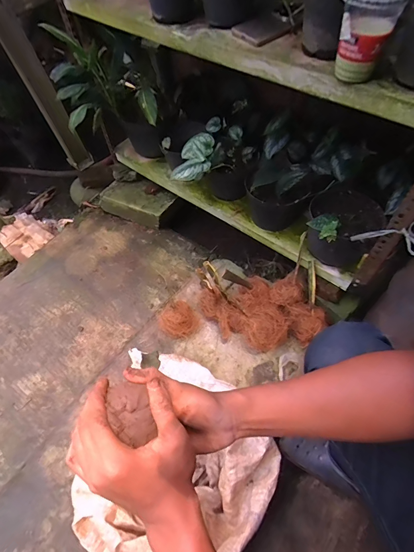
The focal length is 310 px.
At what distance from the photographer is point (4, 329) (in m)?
0.997

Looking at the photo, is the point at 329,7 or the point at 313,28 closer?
the point at 329,7

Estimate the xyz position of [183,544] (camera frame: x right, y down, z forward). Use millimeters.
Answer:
(-21, 242, 282)

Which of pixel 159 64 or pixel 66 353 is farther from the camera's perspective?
pixel 159 64

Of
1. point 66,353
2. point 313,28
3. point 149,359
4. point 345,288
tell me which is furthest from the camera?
point 66,353

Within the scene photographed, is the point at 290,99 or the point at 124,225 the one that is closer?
the point at 290,99

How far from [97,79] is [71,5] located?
164 millimetres

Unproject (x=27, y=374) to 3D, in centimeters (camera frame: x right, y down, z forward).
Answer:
(-51.4, 28.2, 89.5)

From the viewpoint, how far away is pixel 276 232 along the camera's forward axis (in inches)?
35.36

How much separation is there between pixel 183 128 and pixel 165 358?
32.65 inches

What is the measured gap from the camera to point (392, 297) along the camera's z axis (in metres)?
0.755

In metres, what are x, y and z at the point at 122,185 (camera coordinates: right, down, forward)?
(-0.316, -0.338, 1.169)

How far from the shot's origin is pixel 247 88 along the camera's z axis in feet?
3.217

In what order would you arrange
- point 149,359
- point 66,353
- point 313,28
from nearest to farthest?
point 149,359 → point 313,28 → point 66,353

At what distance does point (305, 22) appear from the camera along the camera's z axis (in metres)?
0.533

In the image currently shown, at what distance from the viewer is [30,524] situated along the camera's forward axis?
2.325ft

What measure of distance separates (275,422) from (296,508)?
48.9 cm

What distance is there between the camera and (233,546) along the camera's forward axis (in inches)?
22.85

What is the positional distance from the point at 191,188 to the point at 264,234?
304 millimetres

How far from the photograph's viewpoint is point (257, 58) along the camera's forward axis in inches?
21.71

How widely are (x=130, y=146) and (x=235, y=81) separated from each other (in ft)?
1.367

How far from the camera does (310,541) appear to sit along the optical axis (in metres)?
0.648

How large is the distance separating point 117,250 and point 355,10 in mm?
908
